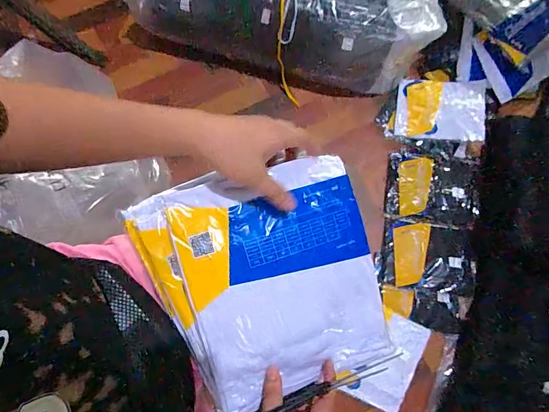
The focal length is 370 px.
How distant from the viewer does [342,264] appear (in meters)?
0.438

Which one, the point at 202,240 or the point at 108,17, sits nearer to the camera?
the point at 202,240

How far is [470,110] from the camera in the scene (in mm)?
1110

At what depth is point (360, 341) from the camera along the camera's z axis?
0.450 meters

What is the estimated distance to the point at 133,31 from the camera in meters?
1.141

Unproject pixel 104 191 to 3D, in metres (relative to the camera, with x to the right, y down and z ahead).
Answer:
(-0.348, -0.031, 0.764)

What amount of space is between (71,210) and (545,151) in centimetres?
122.2

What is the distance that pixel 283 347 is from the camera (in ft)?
1.405

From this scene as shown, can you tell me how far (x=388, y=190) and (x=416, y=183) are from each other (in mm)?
83

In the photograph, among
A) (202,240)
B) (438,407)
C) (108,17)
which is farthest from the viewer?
(108,17)

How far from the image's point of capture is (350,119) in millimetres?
1160

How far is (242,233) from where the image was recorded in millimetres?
412

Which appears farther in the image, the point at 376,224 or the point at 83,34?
the point at 83,34

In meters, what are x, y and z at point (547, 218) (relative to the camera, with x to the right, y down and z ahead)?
(0.756, 0.035, 1.031)

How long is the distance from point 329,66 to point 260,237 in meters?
0.772

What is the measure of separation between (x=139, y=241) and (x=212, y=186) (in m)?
0.100

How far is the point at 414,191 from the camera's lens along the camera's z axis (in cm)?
108.2

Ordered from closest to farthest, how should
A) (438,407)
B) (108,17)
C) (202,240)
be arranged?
1. (202,240)
2. (438,407)
3. (108,17)

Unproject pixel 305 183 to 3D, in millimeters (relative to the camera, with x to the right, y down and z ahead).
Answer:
(37, -26, 438)

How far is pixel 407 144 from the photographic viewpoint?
3.758 feet

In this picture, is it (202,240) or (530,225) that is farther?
(530,225)

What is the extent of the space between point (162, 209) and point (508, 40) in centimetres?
115.9

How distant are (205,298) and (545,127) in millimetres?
1128
